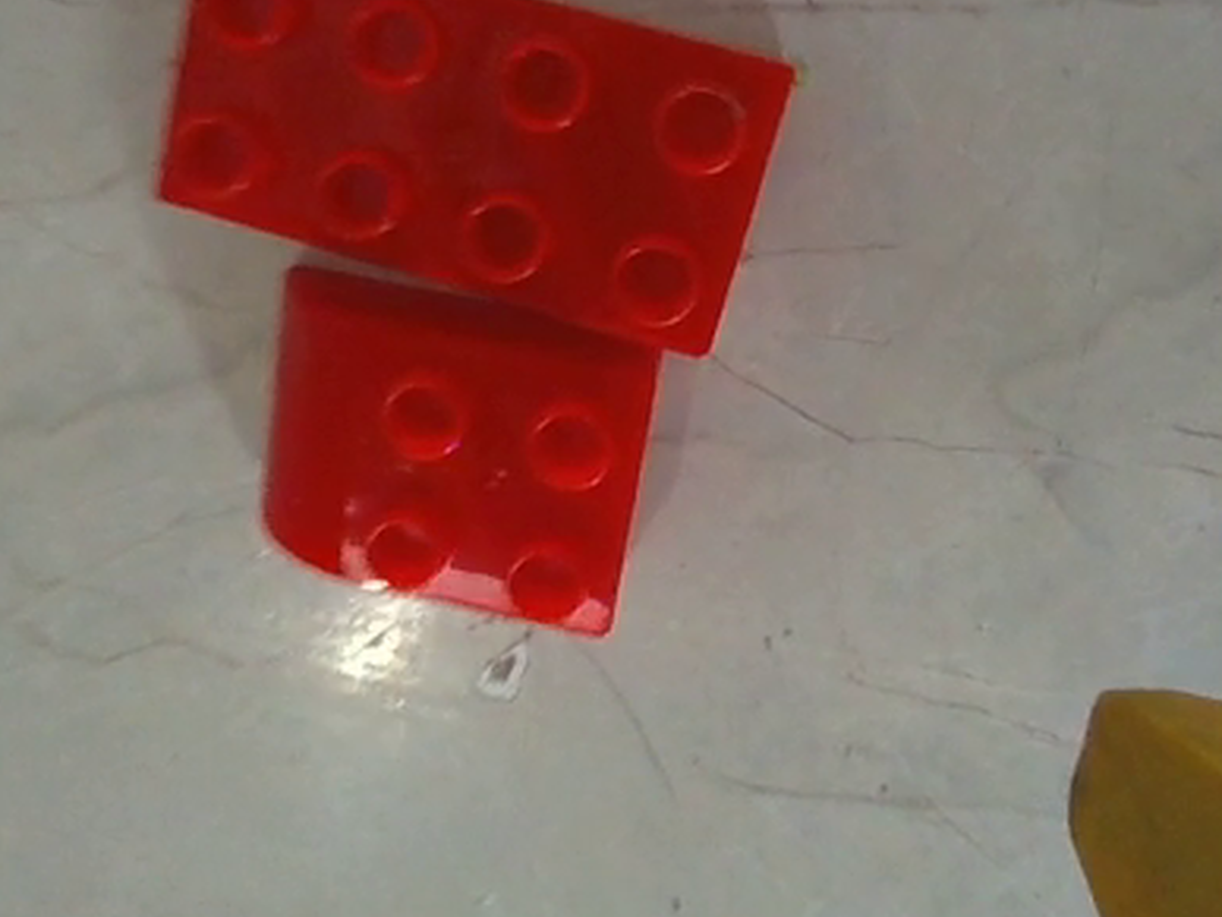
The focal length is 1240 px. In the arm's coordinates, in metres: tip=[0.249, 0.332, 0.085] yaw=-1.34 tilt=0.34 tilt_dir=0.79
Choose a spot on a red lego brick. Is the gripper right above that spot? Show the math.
Red lego brick: pixel (546, 155)
Where the gripper would land: (588, 559)
Gap right in the image ≈ -0.004 m
Gap up in the image ≈ 0.043 m
Image right, in the arm's axes = (cos(yaw), sin(yaw)) = (cos(-1.34), sin(-1.34)) = (0.229, -0.973)
Image up, in the arm's axes = (-sin(yaw), cos(yaw)) = (0.973, 0.229)
Move = gap right · image right + gap up · image up = -0.004 · (0.229, -0.973) + 0.043 · (0.973, 0.229) = (0.041, 0.014) m
Goal = tip + move = (0.249, 0.332) + (0.041, 0.014) = (0.290, 0.346) m
Distance to move = √(0.041² + 0.014²) = 0.043 m
Lined up (within 0.02 m)? 0.043 ≥ 0.02, so no
